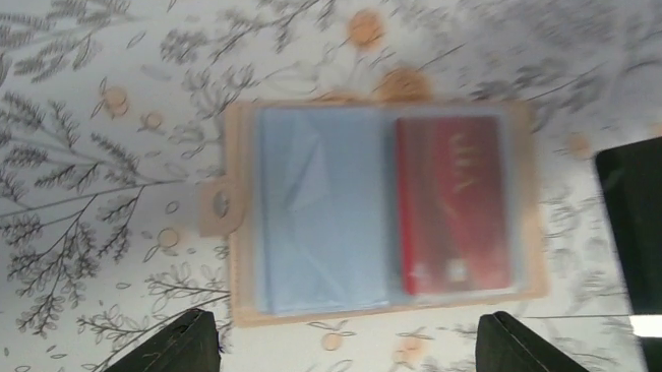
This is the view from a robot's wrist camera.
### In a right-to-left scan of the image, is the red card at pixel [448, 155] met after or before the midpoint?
before

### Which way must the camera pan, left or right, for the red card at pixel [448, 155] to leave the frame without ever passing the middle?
left

